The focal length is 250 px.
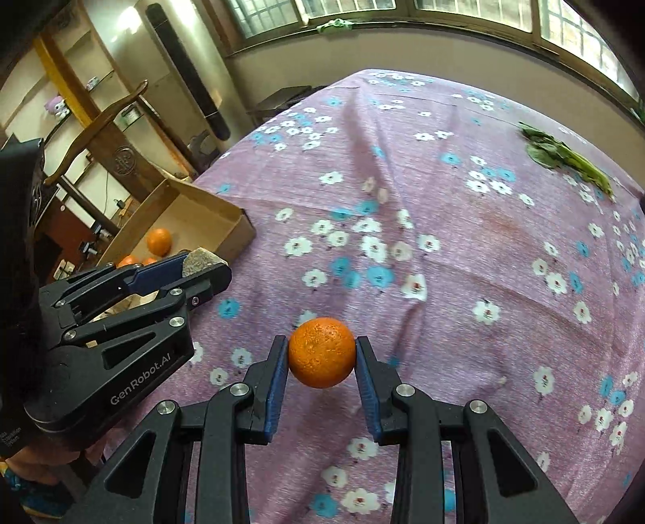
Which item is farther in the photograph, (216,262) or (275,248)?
(275,248)

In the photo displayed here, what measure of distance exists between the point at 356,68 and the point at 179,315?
1469mm

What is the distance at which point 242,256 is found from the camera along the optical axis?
25.5cm

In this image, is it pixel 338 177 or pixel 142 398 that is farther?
pixel 338 177

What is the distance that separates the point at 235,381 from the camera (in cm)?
19.0

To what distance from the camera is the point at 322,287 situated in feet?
0.697

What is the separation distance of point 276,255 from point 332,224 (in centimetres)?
6.4

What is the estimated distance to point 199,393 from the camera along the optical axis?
19.2cm

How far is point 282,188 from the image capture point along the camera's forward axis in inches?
11.51

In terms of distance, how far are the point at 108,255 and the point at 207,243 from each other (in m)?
0.192

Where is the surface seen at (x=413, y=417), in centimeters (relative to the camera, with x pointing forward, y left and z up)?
(6.4, -2.9, -4.3)

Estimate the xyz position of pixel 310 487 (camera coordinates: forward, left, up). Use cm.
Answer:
(13.4, 0.6, -15.4)

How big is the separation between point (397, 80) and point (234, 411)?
617mm

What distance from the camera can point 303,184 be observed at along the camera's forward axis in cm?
28.5

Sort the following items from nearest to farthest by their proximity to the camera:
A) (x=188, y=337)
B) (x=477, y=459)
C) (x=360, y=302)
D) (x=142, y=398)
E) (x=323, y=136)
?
(x=477, y=459) → (x=142, y=398) → (x=188, y=337) → (x=360, y=302) → (x=323, y=136)

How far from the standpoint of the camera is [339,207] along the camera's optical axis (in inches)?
9.89

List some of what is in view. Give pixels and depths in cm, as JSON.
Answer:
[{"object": "orange", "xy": [321, 353], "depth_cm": 10.6}]

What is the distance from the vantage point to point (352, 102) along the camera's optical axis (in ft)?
1.141
